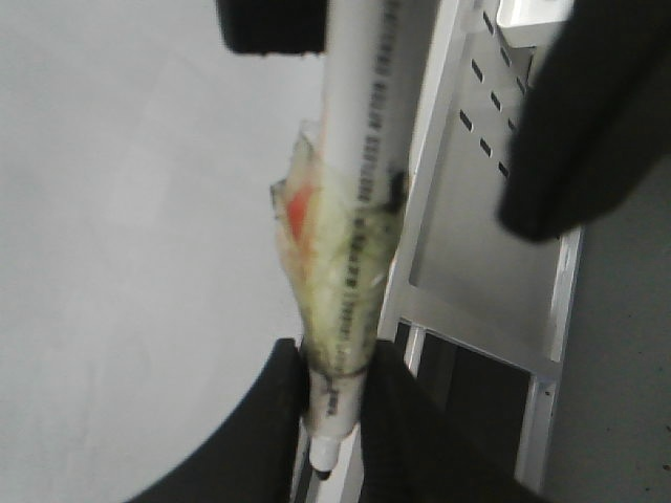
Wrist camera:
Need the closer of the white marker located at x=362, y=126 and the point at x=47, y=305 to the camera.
white marker located at x=362, y=126
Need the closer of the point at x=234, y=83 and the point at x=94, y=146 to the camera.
point at x=94, y=146
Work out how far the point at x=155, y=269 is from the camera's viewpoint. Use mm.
173
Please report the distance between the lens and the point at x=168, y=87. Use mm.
172
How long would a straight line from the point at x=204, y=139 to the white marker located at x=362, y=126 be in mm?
126
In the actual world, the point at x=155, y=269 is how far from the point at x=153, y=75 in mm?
63
